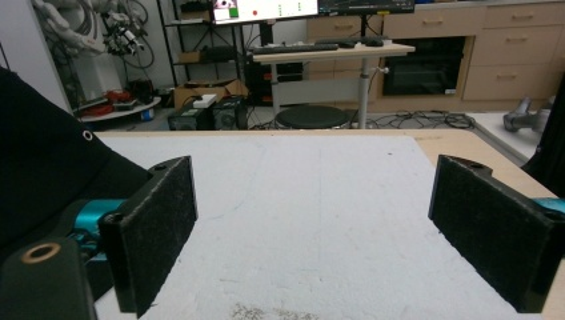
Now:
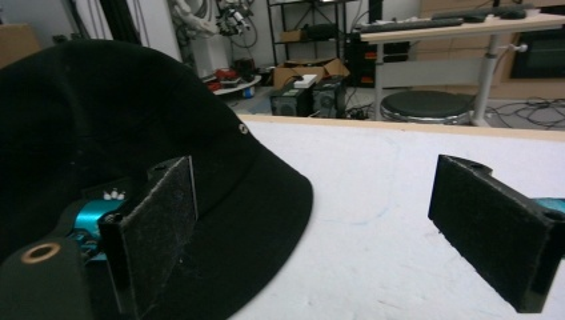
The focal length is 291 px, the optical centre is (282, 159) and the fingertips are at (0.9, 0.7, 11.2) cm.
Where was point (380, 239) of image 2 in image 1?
[232, 228]
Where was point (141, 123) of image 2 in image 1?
out of view
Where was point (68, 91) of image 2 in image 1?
out of view
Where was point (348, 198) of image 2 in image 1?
[210, 196]
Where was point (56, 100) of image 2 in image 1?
out of view
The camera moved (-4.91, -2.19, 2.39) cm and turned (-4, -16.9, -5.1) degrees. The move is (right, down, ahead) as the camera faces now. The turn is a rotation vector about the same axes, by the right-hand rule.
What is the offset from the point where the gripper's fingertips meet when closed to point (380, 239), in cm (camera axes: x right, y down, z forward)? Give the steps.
Match in image 1: (232, 228)
Lens distortion: small
Without the rotation = (232, 228) rotated by (4, 16.9, 5.1) degrees = (314, 205)
Parallax in x = 314 - 380 = -66 px
Pixels from centre = 314 - 282 = 32 px
Depth = (focal length · move right - pixels from centre · move ahead) / parallax = (291 · (-4.91) - 32 · 2.39) / (-66) = (-1428.81 - 76.48) / (-66) = -1505.29 / (-66) = 22.8 cm
Right of the camera = (x - centre x) · depth / focal length = (380 - 282) · 22.8 / 291 = 7.7 cm
Down from the camera = (y - centre y) · depth / focal length = (239 - 159) · 22.8 / 291 = 6.3 cm
Offset = (right, down, depth) - fingertips = (7.7, 6.3, 22.8) - (0.9, 0.7, 11.2) = (6.8, 5.6, 11.6) cm
Would the fingertips close on that exact spot? no
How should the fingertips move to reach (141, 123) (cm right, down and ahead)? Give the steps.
Match in image 1: out of view, so can't triangulate
Depth ≈ 21.7 cm
Right of the camera = (x - centre x) · depth / focal length = (141 - 282) · 21.7 / 291 = -10.5 cm
Down from the camera = (y - centre y) · depth / focal length = (123 - 159) · 21.7 / 291 = -2.7 cm
Offset = (right, down, depth) - fingertips = (-10.5, -2.7, 21.7) - (0.9, 0.7, 11.2) = (-11.4, -3.4, 10.5) cm
Would the fingertips close on that exact spot? no
